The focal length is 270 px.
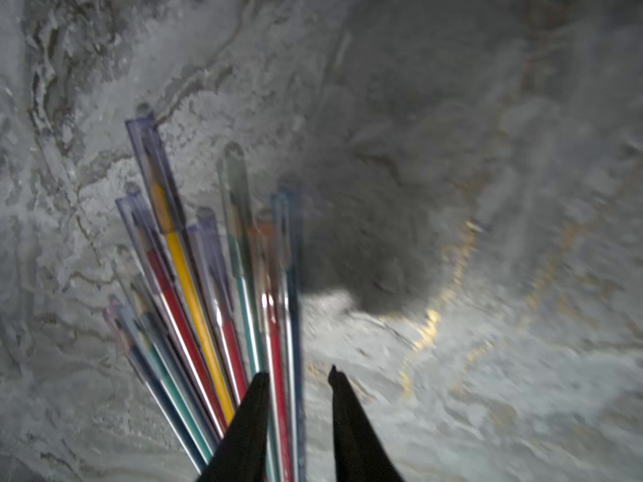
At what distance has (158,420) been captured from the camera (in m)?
0.174

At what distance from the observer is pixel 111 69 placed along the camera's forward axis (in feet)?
0.346

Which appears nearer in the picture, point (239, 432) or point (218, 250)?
point (239, 432)

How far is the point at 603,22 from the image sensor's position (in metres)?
0.074

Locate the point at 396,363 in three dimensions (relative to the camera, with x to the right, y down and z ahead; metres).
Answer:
(0.032, 0.049, 0.120)

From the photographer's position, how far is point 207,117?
4.07 inches

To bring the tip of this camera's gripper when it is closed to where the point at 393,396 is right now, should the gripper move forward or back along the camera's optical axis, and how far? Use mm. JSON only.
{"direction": "forward", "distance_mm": 30}

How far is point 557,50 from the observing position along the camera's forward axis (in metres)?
0.077

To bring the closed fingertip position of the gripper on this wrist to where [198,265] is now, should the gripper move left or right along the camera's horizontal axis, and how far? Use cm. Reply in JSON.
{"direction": "left", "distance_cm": 5.3}

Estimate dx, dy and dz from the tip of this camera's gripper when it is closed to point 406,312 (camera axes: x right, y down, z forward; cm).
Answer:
(3.9, -2.2, 1.6)

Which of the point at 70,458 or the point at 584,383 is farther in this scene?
the point at 70,458

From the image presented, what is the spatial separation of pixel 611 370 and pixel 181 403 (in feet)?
0.649

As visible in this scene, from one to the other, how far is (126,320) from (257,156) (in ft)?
0.404

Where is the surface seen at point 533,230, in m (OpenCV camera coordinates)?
(0.069, -0.003, 0.093)

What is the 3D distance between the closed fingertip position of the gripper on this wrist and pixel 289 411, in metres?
0.058

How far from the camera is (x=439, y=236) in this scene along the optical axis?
9.9 cm

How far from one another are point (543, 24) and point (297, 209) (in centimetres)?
8.8

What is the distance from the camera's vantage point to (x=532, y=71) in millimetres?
80

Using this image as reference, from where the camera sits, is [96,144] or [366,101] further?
[96,144]

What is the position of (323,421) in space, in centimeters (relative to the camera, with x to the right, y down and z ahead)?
(0.0, 8.6, 14.0)

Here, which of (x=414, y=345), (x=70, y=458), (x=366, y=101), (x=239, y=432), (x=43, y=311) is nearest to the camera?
(x=239, y=432)

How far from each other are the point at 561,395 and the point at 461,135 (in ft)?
0.325

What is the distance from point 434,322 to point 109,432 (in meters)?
0.244

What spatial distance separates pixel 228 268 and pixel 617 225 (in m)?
0.139

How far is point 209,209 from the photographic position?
116mm

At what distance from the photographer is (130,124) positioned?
0.111 metres

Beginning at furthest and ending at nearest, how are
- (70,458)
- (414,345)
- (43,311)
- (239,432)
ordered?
1. (70,458)
2. (43,311)
3. (414,345)
4. (239,432)
